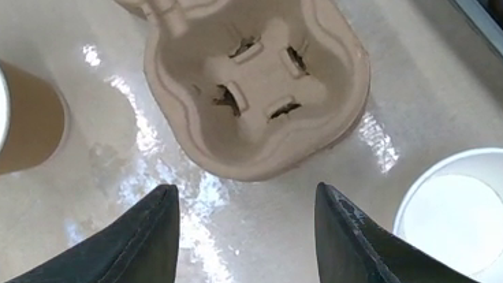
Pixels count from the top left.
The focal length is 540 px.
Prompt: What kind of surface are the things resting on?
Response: They are resting on a shiny, greyish surface that reflects the light.

Prompt: Relative to the gripper, how far over to the left or right is the tan two-hole carrier seen at (211, 2)? In mm, please. Digits only. Use signs: + is left.
Response: 19

Prompt: How far ahead, along the approach direction, is the tan two-hole carrier seen at (211, 2) from the gripper fingers? In mm, please. Digits only.
Response: 151

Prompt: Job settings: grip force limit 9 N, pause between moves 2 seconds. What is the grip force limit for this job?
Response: The grip force limit is 9 N.

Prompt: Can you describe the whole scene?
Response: Two black gripper fingers reach in from the bottom edge over a shiny grey surface. Ahead of them is a tan molded carrier, partly cut off at the top. A brown cup-like object is cut off at the left edge, a white round container is at the lower right, and a dark item shows in the top right corner.

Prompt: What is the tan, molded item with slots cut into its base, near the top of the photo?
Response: A molded cardboard cup carrier

